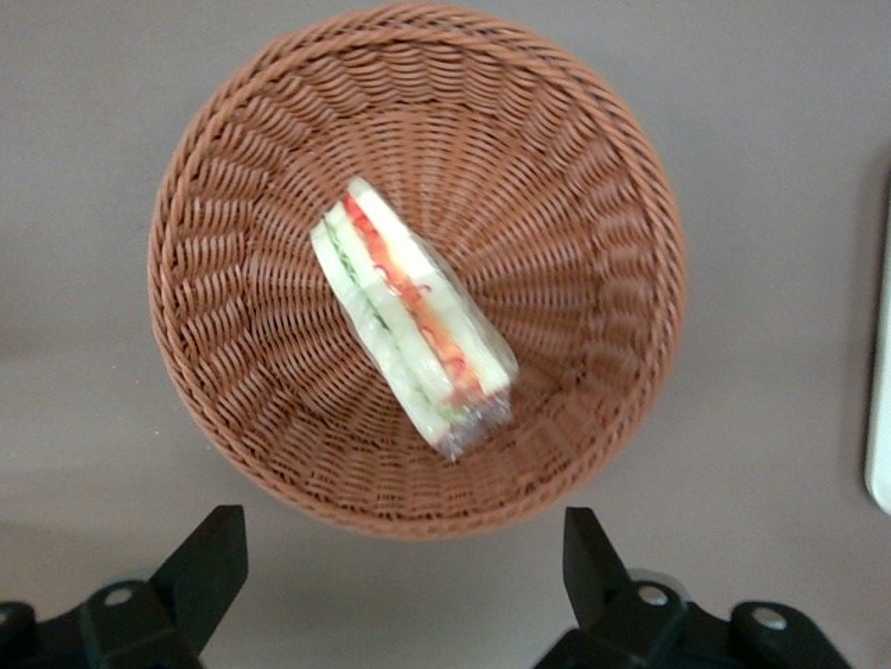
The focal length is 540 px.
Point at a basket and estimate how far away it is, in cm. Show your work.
Location: (493, 140)
Opposite edges: (176, 150), (656, 391)
Apparent span = sqrt((656 - 176)^2 + (391 - 150)^2) = 537 px
Real span ≈ 28.6 cm
Distance = focal length * real span / apparent span = 540 * 28.6 / 537 = 28.8 cm
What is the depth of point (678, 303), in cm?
29.0
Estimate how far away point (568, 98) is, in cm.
27.2
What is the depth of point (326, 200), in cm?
32.3
